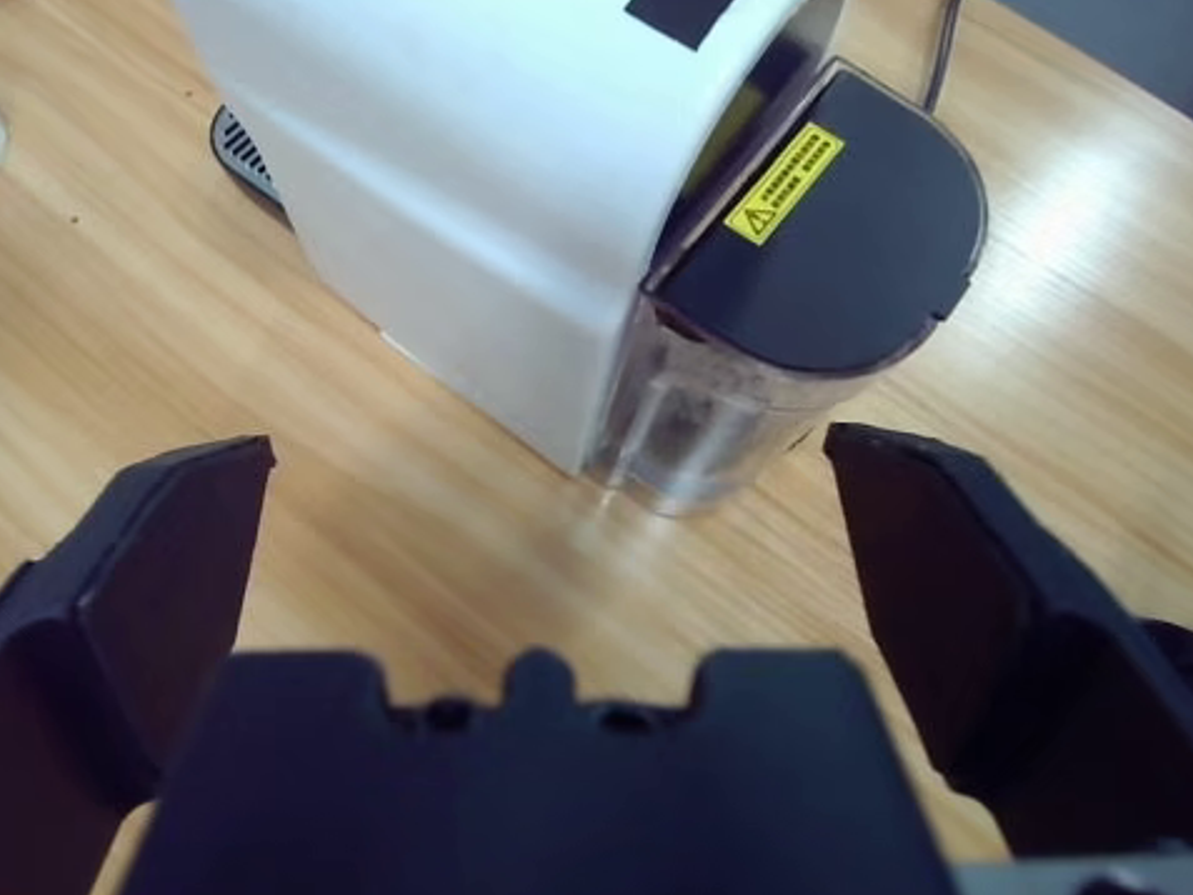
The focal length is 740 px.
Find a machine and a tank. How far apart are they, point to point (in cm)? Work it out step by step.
Machine: pixel (466, 118), depth ≈ 19.8 cm
Tank: pixel (791, 266), depth ≈ 20.4 cm
Gap in the image plane ≈ 9.6 cm
Depth gap = 20.4 - 19.8 = 0.6 cm
Total distance = √(gap in the image plane² + depth gap²) = √(9.6² + 0.6²) = 9.6 cm
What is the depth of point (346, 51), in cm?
20.7
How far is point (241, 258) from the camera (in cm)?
38.7
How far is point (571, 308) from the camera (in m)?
0.226
